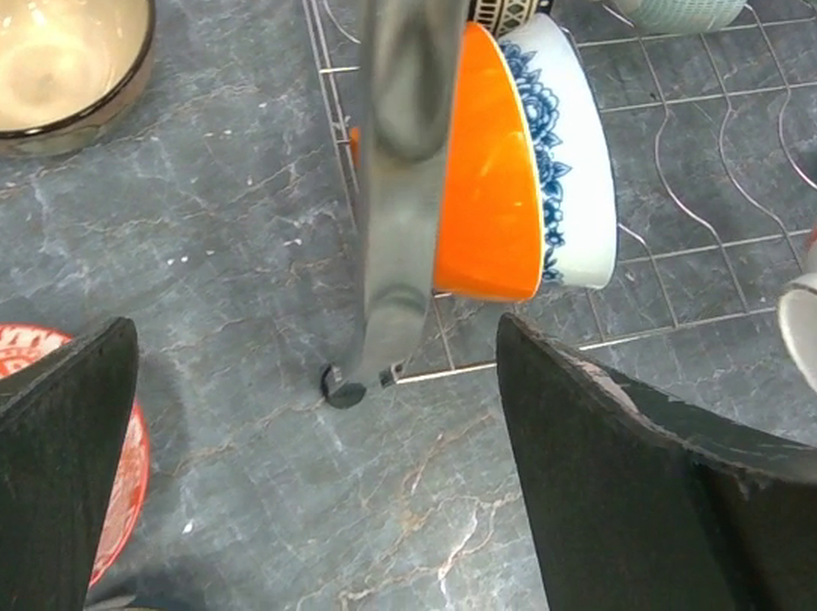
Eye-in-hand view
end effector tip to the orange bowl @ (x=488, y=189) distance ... 105 millimeters
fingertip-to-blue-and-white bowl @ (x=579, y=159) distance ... 129 millimeters
